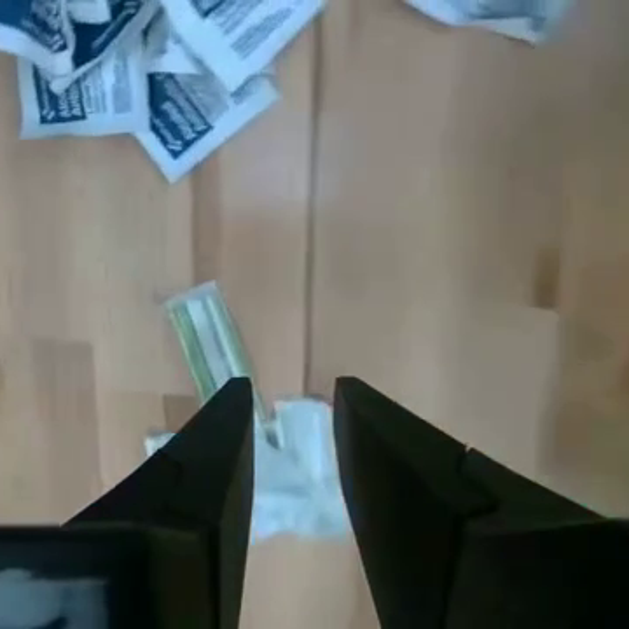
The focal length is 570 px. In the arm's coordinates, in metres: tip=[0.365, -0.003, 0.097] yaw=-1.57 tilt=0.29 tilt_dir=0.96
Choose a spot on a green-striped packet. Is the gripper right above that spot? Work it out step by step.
Green-striped packet: pixel (208, 346)
Where the gripper would land: (348, 307)
Error right in the image ≈ -0.052 m
Error up in the image ≈ -0.017 m
Image right, in the arm's axes = (cos(yaw), sin(yaw)) = (cos(-1.57), sin(-1.57)) = (0.001, -1.000)
Image up, in the arm's axes = (-sin(yaw), cos(yaw)) = (1.000, 0.001)
Move = error right · image right + error up · image up = -0.052 · (0.001, -1.000) + (-0.017) · (1.000, 0.001) = (-0.017, 0.052) m
New position = tip + move = (0.365, -0.003) + (-0.017, 0.052) = (0.348, 0.049) m
Length of the move = √((-0.017)² + 0.052²) = 0.055 m
Lined up (within 0.02 m)? 0.055 ≥ 0.02, so no
